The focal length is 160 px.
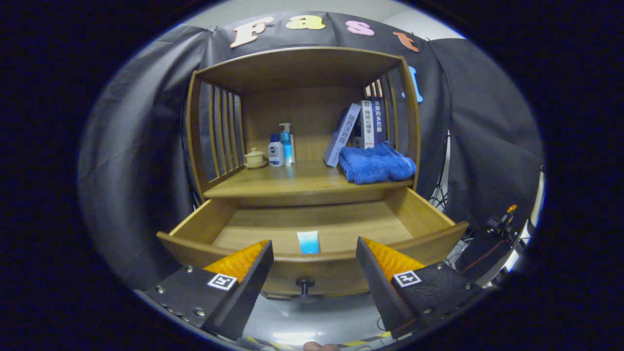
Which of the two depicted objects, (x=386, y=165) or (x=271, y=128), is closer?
(x=386, y=165)

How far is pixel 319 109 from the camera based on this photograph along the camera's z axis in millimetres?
587

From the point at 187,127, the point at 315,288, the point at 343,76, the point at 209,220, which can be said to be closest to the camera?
the point at 315,288

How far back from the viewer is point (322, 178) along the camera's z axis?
0.40 m

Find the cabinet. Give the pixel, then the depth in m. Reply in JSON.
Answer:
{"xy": [302, 122], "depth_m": 0.601}

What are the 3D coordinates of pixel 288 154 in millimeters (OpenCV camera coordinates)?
(-100, -115, 575)

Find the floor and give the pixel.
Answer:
[302, 326]

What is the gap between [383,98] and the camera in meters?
0.42

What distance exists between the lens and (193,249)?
0.521ft

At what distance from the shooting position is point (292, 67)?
13.40 inches

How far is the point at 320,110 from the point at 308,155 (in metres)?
0.22

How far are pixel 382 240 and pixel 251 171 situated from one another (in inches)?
18.52

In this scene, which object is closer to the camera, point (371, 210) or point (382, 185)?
point (382, 185)

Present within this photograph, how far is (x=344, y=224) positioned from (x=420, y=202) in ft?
0.65

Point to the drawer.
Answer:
(312,229)

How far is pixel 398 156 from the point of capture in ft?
1.12

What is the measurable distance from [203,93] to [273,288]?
0.92m

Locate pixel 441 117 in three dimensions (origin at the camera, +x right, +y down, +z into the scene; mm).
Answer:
(812, -476, 703)

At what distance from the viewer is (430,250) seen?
0.16m

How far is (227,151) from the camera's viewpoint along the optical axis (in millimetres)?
473
